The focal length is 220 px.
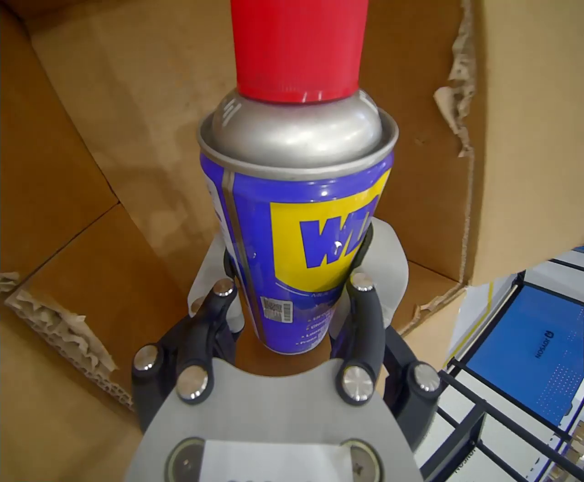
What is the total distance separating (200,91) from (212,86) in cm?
1.2

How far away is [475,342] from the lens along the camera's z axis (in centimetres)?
241.0

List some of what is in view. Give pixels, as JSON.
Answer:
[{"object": "can", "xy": [296, 206]}]

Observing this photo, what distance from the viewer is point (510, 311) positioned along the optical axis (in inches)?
92.67

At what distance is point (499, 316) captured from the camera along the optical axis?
7.880ft

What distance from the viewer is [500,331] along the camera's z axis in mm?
2286

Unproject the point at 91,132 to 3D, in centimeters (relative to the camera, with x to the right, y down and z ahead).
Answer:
(-15.1, -8.0, 16.7)

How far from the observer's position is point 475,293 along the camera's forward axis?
2036mm

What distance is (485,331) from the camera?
240.1 centimetres

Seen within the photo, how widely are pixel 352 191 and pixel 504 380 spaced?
3323 millimetres

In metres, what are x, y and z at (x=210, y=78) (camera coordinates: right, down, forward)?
(-0.064, -0.139, 0.193)

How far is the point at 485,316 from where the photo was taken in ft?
8.008

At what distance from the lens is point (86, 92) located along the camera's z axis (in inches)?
6.18

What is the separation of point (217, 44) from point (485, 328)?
3645 millimetres
